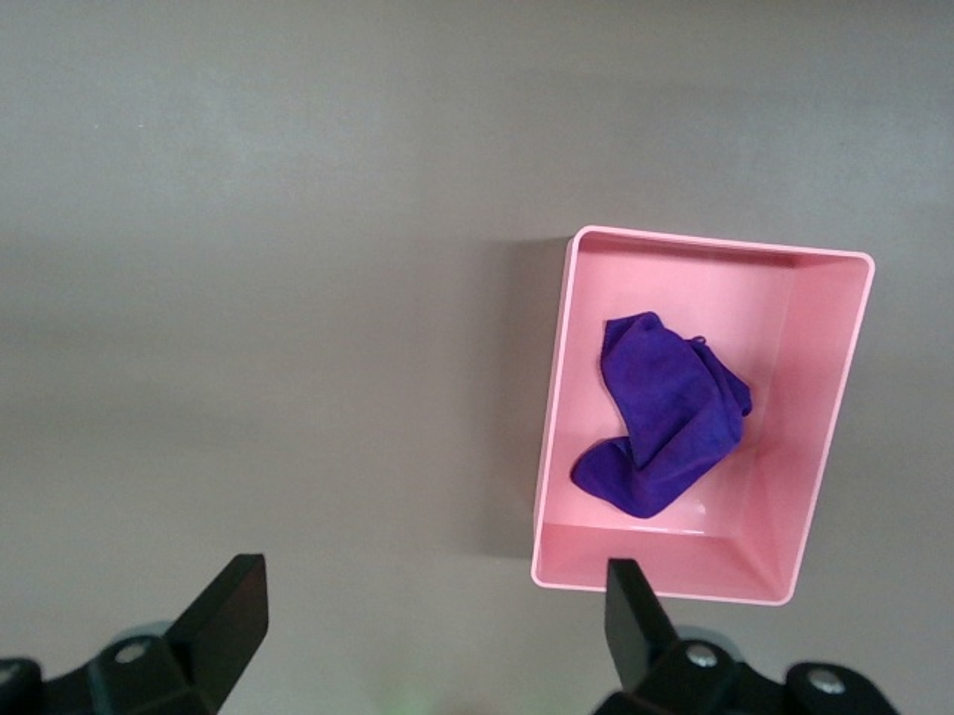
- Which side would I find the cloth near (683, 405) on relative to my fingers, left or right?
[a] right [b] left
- [a] right
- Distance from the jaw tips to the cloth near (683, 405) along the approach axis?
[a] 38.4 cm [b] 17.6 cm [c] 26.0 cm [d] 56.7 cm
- [a] 38.4 cm
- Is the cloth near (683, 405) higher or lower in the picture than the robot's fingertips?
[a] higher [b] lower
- [a] higher
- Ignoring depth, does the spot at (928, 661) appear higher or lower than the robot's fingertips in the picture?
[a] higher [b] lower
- [b] lower
